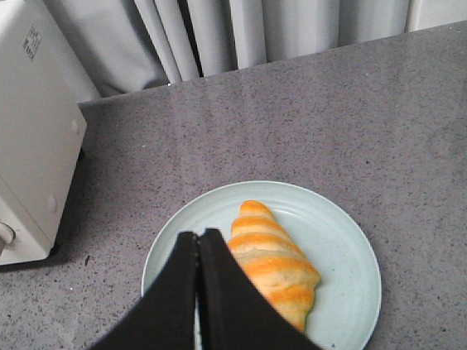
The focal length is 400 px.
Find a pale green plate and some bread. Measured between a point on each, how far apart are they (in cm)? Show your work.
Pale green plate: at (342, 290), depth: about 34.6 cm
Bread: at (273, 261), depth: about 32.4 cm
Gap in the image plane: about 6.9 cm
Depth gap = 34.6 - 32.4 = 2.2 cm
Straight-line distance = sqrt(gap in the image plane^2 + depth gap^2) = sqrt(6.9^2 + 2.2^2) = 7.2 cm
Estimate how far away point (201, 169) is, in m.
0.487
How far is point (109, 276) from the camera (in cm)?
40.4
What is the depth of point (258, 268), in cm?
32.4
